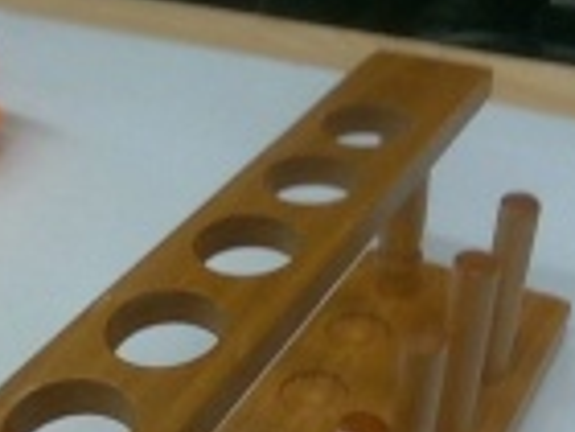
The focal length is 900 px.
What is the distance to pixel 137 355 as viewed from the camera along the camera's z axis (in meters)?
0.29

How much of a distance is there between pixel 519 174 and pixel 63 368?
26.3 centimetres

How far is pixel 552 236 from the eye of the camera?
34.0cm

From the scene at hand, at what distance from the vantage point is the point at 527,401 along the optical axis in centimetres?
25.5

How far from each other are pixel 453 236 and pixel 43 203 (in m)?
0.17

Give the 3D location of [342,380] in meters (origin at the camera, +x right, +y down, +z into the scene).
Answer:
(0.015, 0.047, 0.254)

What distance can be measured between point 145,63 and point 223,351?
1.154 ft

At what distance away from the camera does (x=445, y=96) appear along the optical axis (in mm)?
245

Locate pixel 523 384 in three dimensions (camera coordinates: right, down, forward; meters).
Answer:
(0.065, 0.047, 0.253)

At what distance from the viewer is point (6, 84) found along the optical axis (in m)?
0.48

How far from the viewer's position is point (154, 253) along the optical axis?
0.19 metres

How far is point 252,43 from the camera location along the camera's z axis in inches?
22.07

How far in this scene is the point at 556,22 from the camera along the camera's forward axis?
2.19 m

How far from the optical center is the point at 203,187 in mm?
378

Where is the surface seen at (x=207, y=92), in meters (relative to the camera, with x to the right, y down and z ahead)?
(-0.041, -0.061, 0.455)
